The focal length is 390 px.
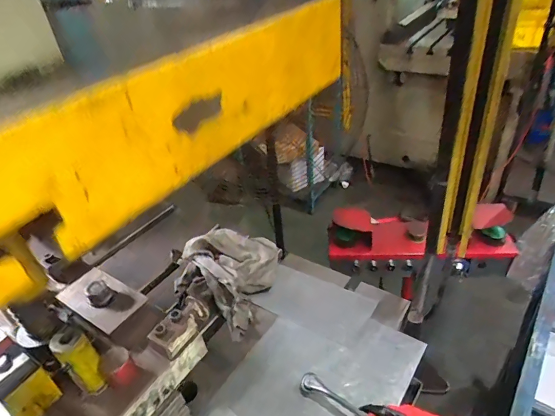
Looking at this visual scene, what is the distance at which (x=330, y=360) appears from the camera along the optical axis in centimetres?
67.5

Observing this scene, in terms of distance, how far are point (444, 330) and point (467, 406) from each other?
0.421m

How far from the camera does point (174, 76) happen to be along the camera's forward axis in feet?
0.878

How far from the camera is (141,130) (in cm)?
26.3

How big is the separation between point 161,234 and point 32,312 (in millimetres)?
492

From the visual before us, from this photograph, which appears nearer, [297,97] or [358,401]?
[297,97]

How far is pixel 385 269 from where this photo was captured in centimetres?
129.2

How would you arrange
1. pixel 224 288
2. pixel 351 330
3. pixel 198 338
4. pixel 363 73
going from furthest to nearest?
pixel 363 73 > pixel 224 288 > pixel 351 330 > pixel 198 338

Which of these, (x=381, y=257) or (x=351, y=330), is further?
(x=381, y=257)

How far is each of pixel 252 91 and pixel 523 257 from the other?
4.490 feet

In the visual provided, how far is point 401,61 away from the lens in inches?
94.04

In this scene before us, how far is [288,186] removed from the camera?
2667mm

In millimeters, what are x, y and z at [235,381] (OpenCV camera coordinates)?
(-71, 297, 660)

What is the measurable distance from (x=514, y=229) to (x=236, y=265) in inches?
70.08

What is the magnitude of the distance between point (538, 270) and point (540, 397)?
1.348 ft

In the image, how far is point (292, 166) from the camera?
2.521 meters

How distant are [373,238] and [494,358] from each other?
1.288 m

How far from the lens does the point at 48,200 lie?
223mm

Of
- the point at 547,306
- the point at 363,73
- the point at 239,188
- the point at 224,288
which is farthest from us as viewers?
the point at 239,188

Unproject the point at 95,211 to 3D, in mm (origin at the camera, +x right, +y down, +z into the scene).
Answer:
(-118, 2, 251)

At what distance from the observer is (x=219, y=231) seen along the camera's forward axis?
0.905m

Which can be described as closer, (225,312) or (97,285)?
(97,285)

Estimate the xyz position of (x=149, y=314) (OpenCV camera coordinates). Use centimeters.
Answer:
(-20.4, 17.0, 61.7)
